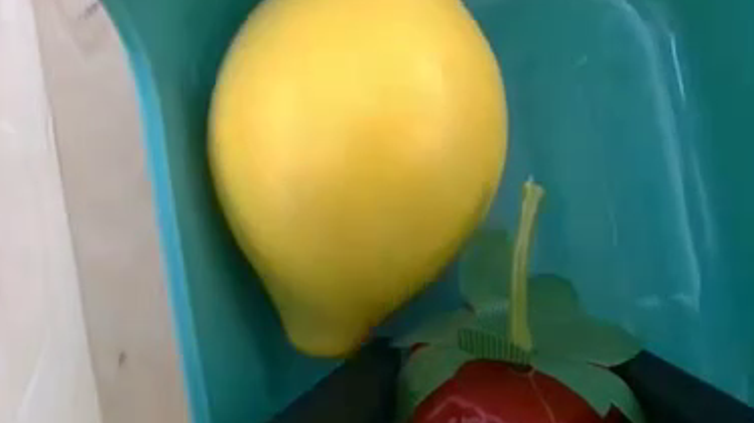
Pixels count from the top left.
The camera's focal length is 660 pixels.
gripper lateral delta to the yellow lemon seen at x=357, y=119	22 millimeters to the left
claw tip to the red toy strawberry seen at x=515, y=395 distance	26 millimeters
